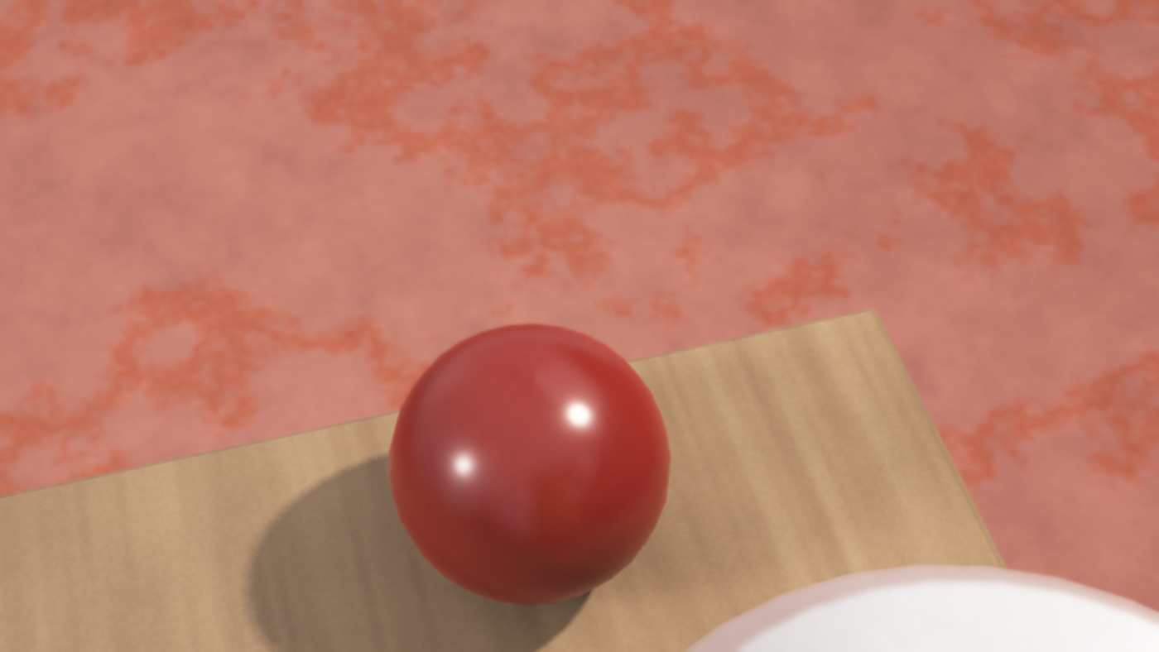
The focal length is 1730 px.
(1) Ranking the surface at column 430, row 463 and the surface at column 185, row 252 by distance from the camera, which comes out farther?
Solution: surface at column 185, row 252
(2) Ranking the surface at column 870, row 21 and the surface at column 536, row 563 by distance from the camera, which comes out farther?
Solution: surface at column 870, row 21
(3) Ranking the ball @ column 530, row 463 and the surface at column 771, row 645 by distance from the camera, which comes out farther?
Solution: ball @ column 530, row 463
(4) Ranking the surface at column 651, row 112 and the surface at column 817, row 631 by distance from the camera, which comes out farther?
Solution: surface at column 651, row 112
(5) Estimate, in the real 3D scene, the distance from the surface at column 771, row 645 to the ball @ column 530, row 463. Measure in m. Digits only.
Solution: 0.11
